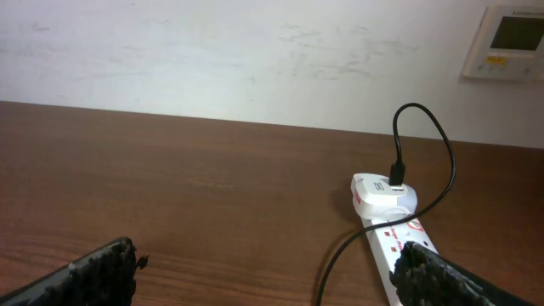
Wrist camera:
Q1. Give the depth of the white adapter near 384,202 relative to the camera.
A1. The camera is 32 cm from the white adapter near 384,202.

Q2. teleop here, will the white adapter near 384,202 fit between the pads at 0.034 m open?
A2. No.

